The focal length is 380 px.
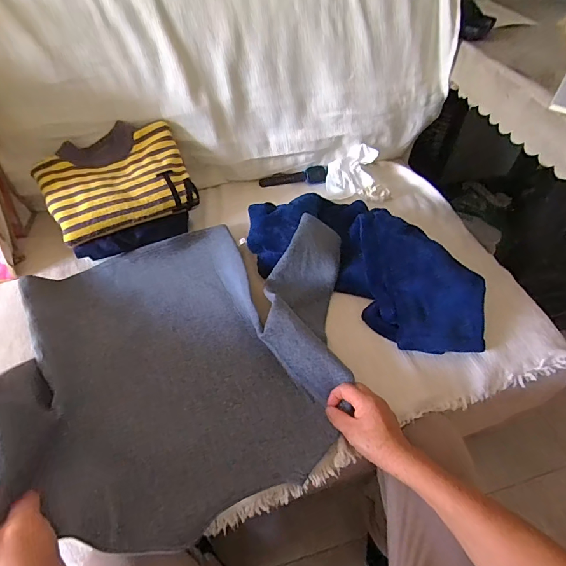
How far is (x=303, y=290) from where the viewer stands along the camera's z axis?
65.9cm

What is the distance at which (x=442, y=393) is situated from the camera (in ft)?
1.861

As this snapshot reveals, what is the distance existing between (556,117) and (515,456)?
0.932 metres

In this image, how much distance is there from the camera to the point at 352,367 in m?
0.585

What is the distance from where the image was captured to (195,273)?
0.694m

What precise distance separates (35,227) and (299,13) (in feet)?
2.115

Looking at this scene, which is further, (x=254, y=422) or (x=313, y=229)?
(x=313, y=229)

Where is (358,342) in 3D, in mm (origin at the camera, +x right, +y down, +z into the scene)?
(120, 95, 601)

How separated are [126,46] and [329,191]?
478 mm

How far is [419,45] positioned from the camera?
782 millimetres

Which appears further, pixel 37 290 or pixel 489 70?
pixel 489 70

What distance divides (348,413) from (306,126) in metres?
0.602

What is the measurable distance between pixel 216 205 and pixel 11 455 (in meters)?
0.590

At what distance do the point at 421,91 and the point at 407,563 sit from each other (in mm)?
872

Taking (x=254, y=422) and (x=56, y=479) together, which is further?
(x=254, y=422)

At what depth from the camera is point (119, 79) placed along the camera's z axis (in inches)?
26.51

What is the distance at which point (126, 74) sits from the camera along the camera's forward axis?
670mm

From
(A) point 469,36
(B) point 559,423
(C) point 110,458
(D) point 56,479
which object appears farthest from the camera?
(B) point 559,423

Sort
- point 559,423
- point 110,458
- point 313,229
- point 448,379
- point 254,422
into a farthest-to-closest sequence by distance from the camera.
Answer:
1. point 559,423
2. point 313,229
3. point 448,379
4. point 254,422
5. point 110,458

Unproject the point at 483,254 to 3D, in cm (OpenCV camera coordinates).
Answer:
(40.8, -5.8, 76.9)

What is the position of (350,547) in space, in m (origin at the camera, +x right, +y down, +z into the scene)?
(0.133, 0.526, 0.752)

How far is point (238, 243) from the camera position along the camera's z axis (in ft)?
2.374

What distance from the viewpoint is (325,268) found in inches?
26.41
